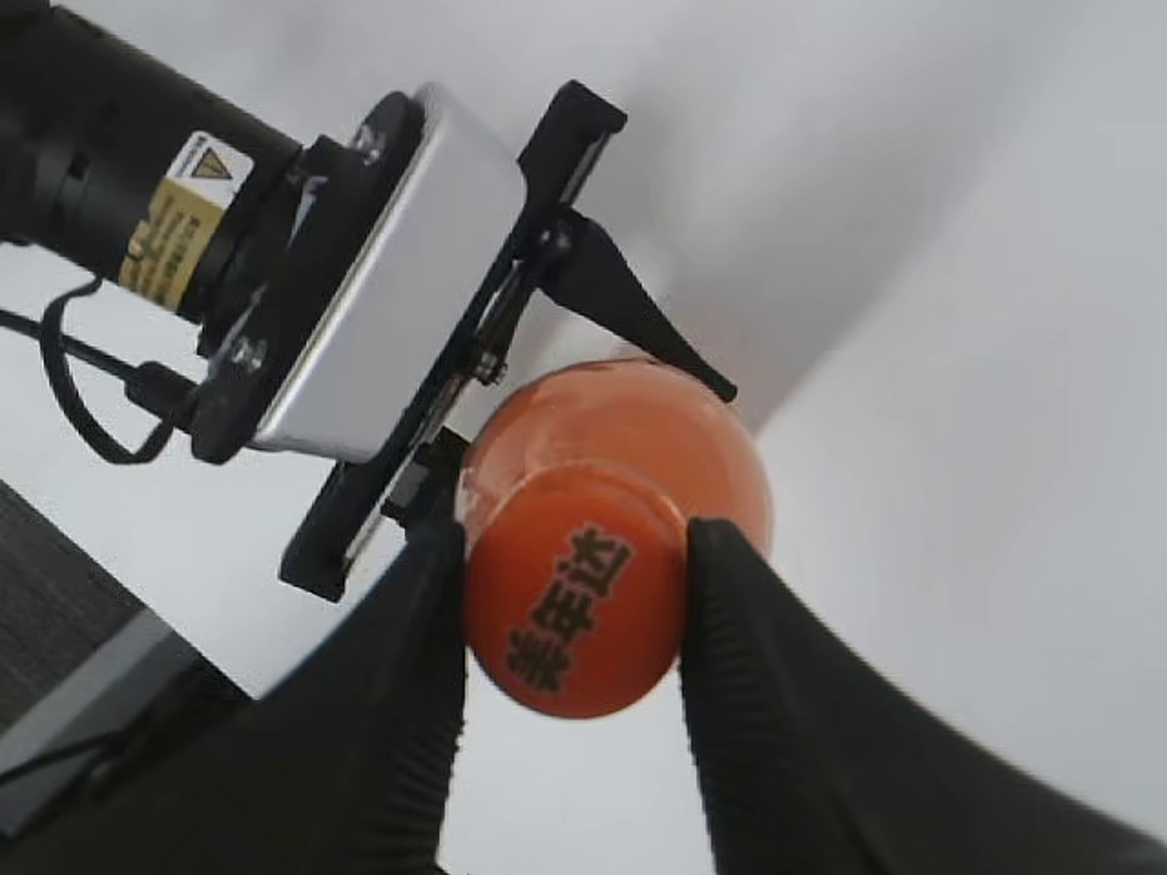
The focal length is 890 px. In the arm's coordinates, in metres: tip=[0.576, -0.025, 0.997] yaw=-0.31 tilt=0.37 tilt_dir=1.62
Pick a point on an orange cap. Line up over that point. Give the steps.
Orange cap: at (575, 611)
Spot straight below the gripper: (578, 592)
Gap right in the picture ~ 0.001 m
Gap up in the picture ~ 0.001 m
Picture right, in the arm's axes = (cos(yaw), sin(yaw)) = (cos(-0.31), sin(-0.31)) = (0.952, -0.305)
Picture up, in the arm's axes = (-sin(yaw), cos(yaw)) = (0.305, 0.952)
Move = gap right * picture right + gap up * picture up = 0.001 * (0.952, -0.305) + 0.001 * (0.305, 0.952) = (0.001, 0.001) m
Target = tip + move = (0.576, -0.025) + (0.001, 0.001) = (0.577, -0.024) m
Distance to move = sqrt(0.001**2 + 0.001**2) = 0.001 m
Already lined up (within 0.02 m)? 0.001 < 0.02, so yes
